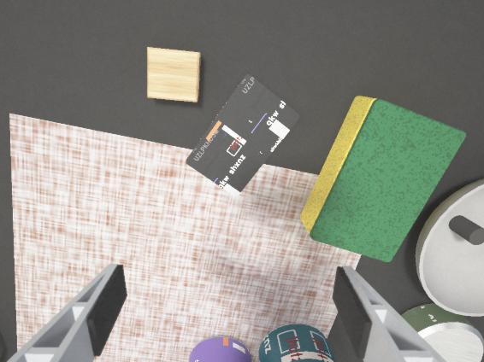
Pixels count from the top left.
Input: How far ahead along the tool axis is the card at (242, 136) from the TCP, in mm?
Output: 178
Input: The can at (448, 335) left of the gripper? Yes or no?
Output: no
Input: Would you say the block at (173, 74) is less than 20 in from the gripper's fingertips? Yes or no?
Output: yes
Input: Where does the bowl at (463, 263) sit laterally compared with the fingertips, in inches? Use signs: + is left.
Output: -8.8
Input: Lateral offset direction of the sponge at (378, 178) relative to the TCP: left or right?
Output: right
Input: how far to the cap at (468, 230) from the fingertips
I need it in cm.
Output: 26.2
